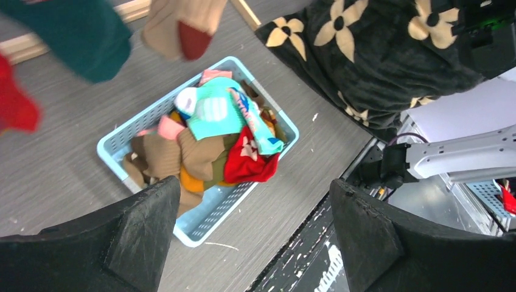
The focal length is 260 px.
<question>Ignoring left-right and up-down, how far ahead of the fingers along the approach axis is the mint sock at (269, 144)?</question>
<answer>21.6cm.</answer>
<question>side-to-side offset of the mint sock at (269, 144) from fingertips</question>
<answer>Right by 2.3cm.</answer>
